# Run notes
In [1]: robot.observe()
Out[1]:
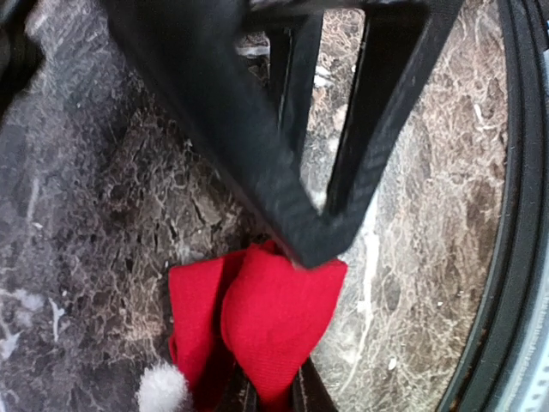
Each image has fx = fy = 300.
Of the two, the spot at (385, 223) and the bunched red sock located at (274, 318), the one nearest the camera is the bunched red sock located at (274, 318).
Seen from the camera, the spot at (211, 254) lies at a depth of 4.0 inches.
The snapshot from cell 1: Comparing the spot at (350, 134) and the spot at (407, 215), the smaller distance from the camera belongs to the spot at (350, 134).
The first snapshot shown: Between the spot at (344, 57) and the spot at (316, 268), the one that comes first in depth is the spot at (316, 268).
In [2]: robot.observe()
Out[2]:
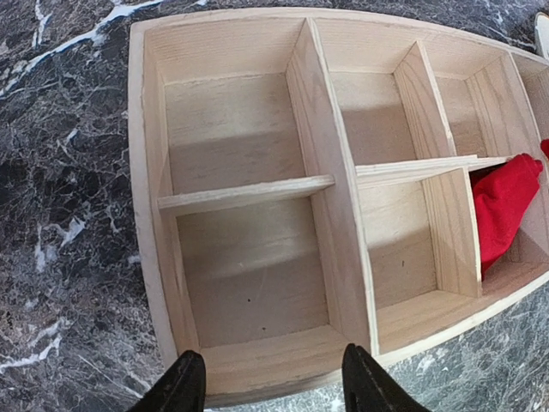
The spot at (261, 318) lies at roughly 5.8 inches from the camera.
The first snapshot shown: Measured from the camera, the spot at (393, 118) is 2.2 inches away.
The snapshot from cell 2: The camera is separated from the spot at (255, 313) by 5.7 inches.
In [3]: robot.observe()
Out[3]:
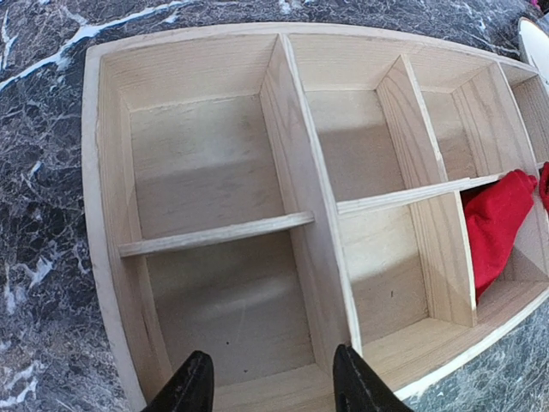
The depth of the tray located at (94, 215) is 3.2 inches.
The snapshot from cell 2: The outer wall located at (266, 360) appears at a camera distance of 4.6 inches.
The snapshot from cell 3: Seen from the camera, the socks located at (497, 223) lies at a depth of 5.3 inches.
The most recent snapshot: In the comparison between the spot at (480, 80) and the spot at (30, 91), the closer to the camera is the spot at (30, 91).
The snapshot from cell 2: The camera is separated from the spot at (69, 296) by 5.3 inches.
